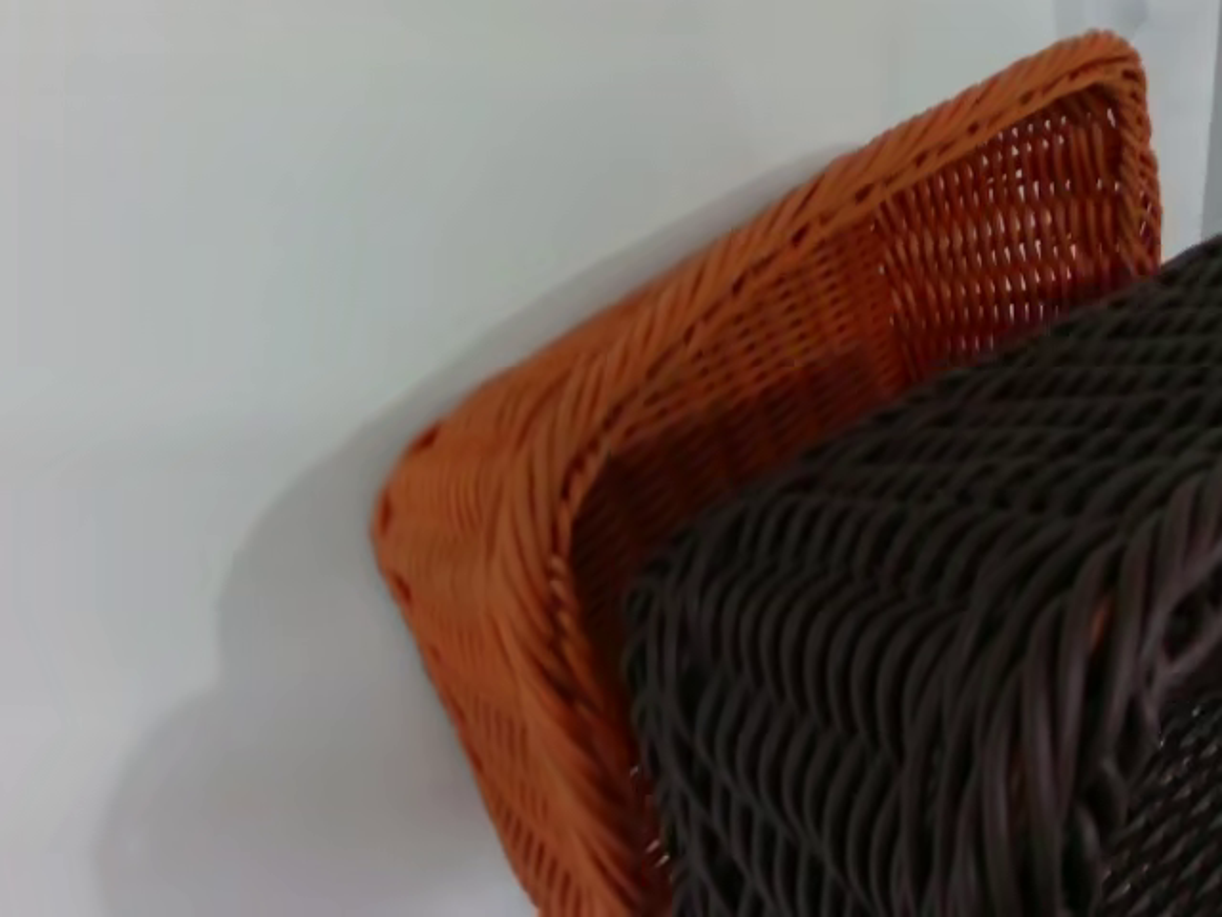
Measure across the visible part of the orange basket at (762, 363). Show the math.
Actual size ≈ 23.6 cm
Edge pixels: (471, 764), (993, 77)
Size in pixels = √((993 − 471)² + (764 − 77)²) = 863 px
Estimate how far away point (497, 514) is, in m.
0.211
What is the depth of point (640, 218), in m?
0.341
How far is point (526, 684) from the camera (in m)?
0.213
